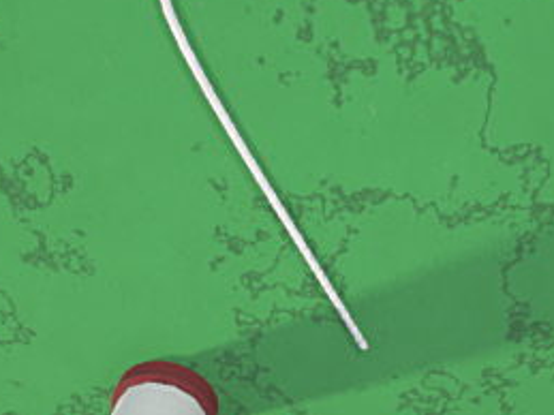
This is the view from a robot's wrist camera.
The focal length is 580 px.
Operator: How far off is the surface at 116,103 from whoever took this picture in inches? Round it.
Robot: 15
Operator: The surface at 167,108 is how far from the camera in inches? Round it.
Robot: 15
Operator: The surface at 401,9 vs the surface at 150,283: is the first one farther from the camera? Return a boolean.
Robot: False
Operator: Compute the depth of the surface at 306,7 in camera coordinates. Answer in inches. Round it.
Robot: 13
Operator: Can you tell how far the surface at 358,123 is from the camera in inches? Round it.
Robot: 14
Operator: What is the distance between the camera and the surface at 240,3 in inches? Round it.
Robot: 13
